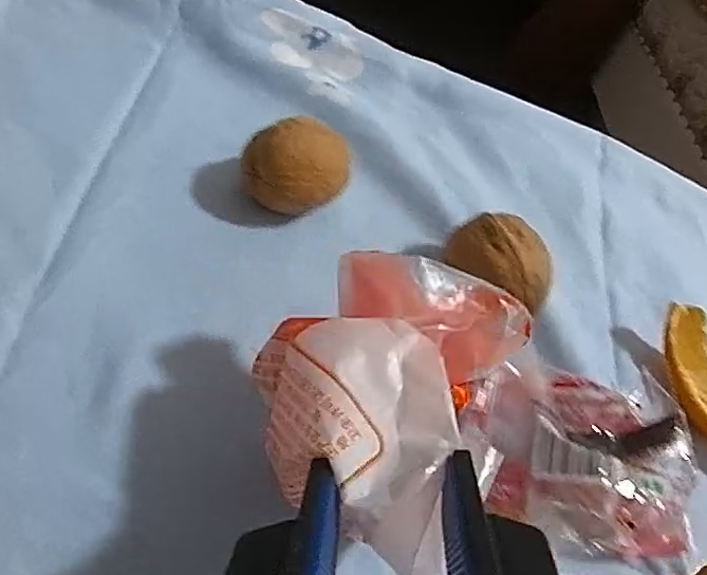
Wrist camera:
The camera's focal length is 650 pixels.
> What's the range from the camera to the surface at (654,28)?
about 110.4 centimetres
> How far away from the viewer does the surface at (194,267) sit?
about 19.6 centimetres
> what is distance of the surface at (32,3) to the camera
about 24.3 centimetres
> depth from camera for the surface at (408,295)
about 14.9 centimetres
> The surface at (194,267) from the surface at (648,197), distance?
about 22.5 centimetres
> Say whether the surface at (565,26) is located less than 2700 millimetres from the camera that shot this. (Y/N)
Y
